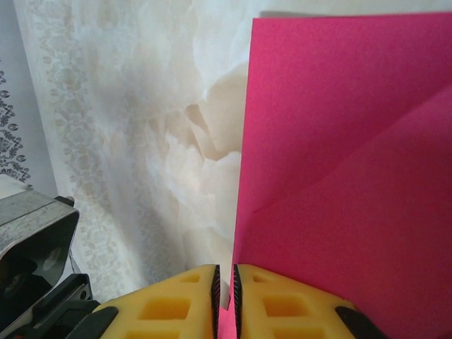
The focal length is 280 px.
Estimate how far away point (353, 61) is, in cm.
5.1
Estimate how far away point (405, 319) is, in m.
0.054
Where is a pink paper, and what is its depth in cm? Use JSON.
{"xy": [344, 210], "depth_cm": 5.9}
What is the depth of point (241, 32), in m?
0.076
